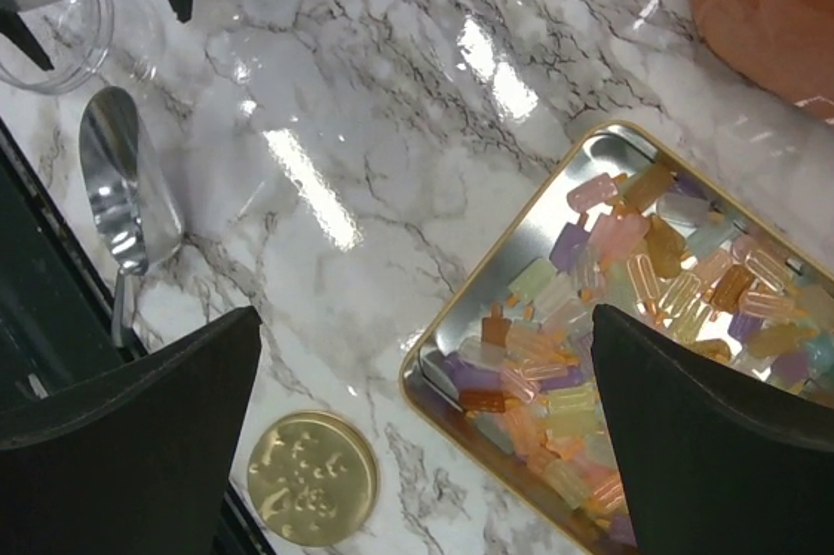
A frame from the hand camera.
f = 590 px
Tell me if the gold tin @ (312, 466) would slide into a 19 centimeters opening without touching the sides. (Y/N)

Y

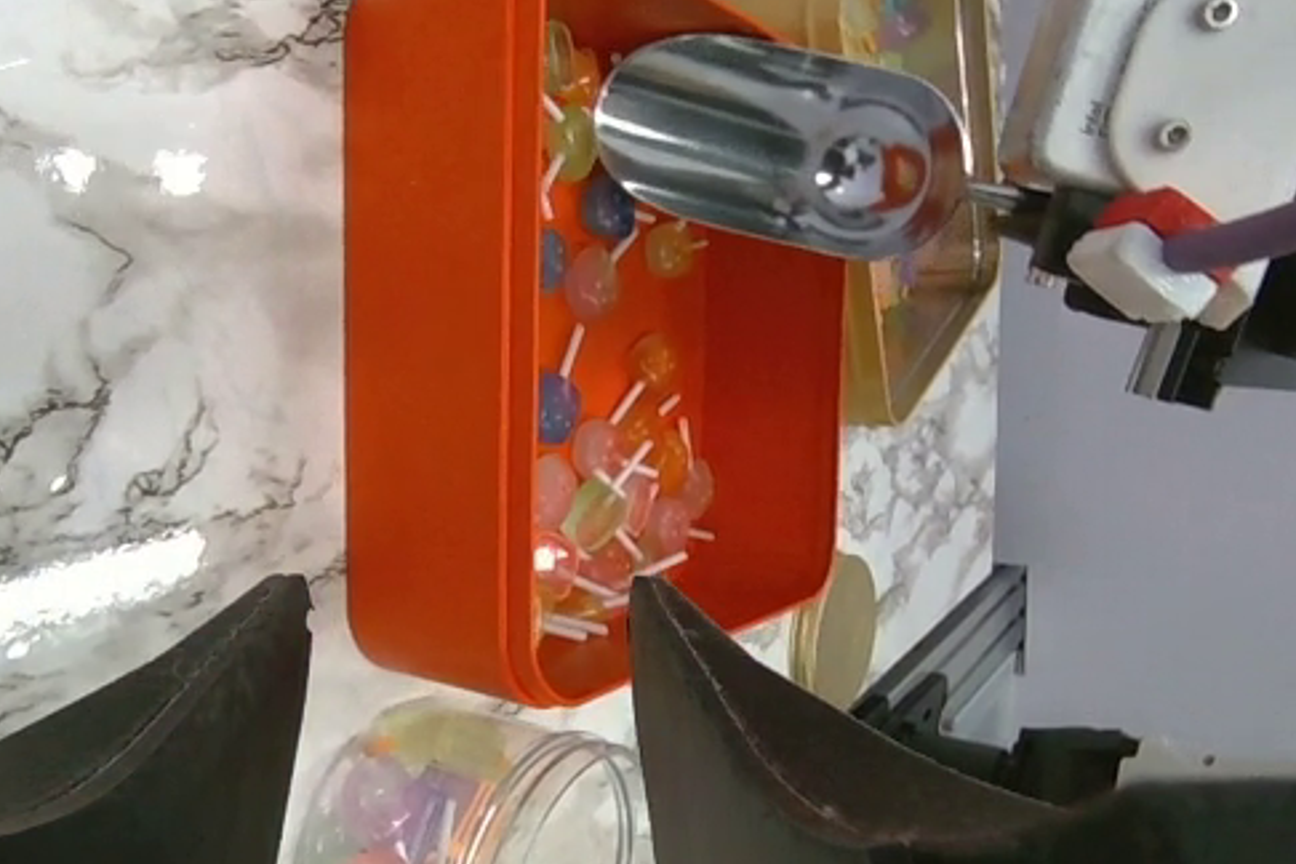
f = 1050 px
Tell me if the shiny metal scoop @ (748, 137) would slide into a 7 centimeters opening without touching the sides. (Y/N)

Y

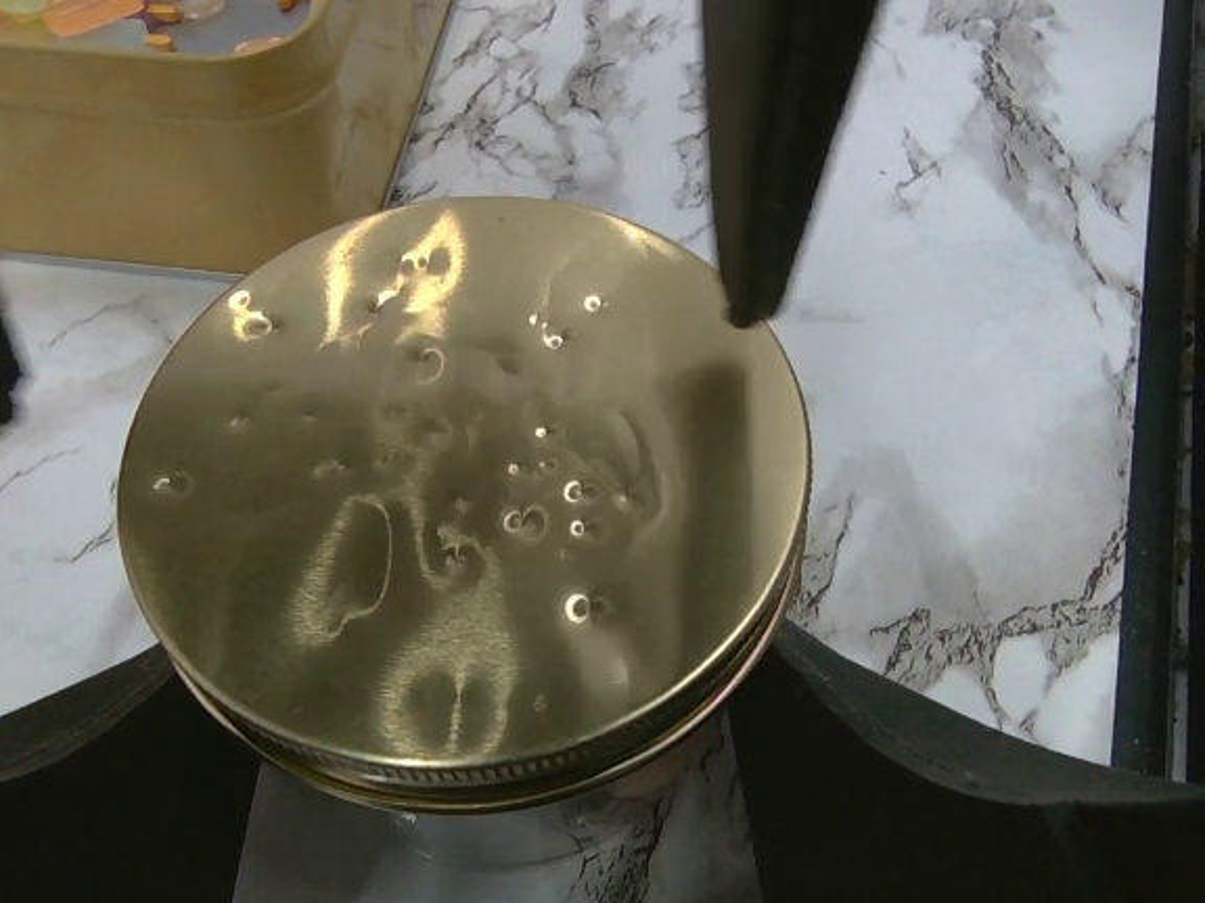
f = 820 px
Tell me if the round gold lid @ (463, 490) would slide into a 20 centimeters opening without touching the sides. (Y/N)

Y

